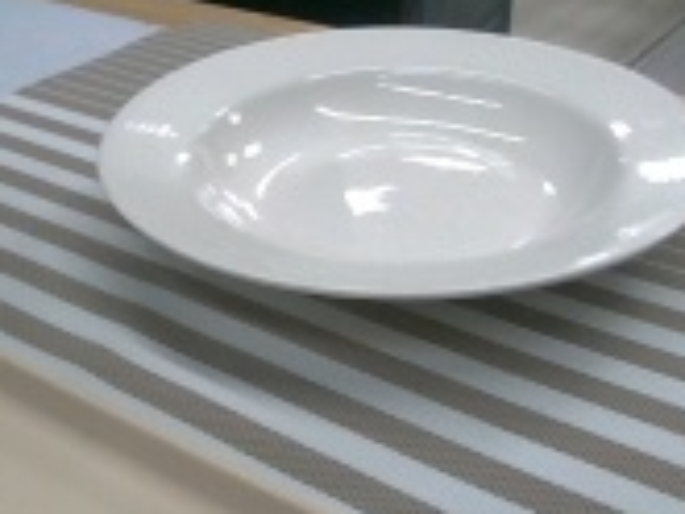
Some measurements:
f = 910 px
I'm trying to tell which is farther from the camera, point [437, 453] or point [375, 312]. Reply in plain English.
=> Point [375, 312] is the more distant one.
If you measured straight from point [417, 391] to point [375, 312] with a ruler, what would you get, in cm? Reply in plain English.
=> My estimate is 4.0 centimetres.
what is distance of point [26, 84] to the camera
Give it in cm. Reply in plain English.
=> Maybe 46.5 centimetres.
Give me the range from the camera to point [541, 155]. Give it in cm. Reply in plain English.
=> Somewhere near 35.3 centimetres.
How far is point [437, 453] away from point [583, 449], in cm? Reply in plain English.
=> Approximately 3.8 centimetres.
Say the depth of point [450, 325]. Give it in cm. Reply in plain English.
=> About 28.4 centimetres.
